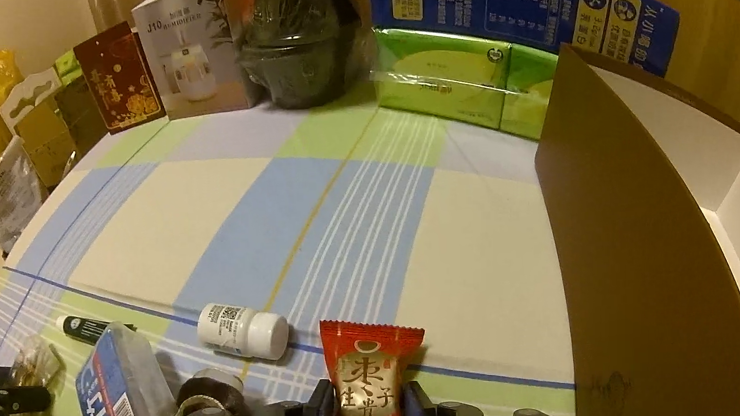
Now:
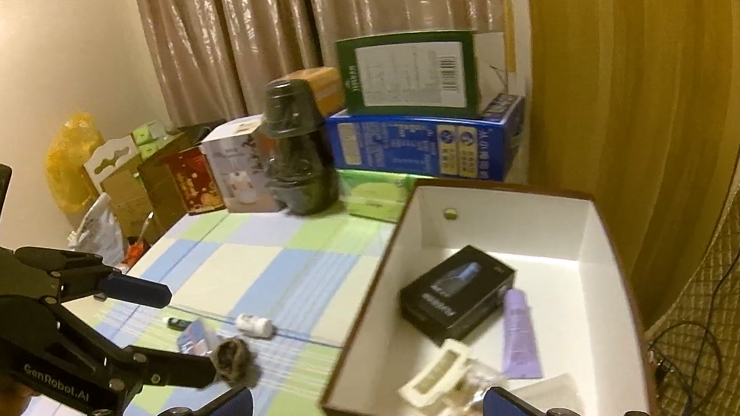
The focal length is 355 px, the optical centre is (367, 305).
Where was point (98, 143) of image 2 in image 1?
[15, 81]
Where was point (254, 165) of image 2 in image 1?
[217, 33]
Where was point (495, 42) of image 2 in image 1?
out of view
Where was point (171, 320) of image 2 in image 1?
[69, 322]
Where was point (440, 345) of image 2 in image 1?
hidden
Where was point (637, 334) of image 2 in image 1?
out of view
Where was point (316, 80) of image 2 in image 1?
out of view
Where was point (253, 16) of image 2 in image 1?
out of view
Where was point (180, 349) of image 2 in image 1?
[85, 407]
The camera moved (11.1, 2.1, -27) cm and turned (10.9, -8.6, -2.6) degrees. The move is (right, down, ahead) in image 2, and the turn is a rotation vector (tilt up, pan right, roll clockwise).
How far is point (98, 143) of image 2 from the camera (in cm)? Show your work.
Same point in image 1: (15, 81)
Lens distortion: too large to triangulate
Depth ≈ 118.6 cm
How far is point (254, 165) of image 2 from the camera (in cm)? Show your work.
Same point in image 1: (217, 33)
Lens distortion: too large to triangulate
Depth ≈ 62.2 cm
